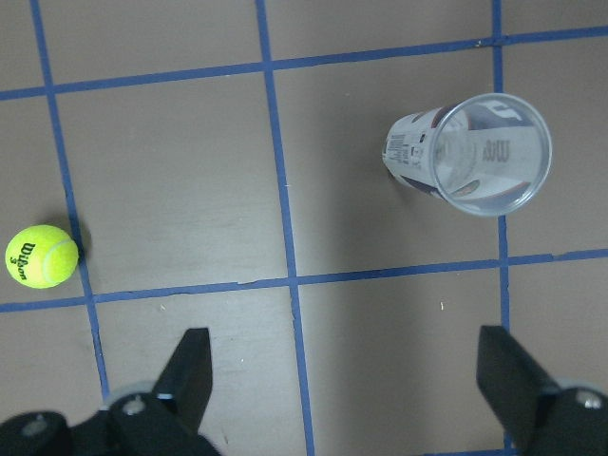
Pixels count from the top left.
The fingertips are 13.2 inches off the tabletop.
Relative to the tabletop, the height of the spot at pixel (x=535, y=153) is 7.6 inches.
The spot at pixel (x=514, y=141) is 6.7 inches above the tabletop.
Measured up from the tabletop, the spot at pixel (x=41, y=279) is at 2.2 inches.
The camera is 19.2 inches above the tabletop.
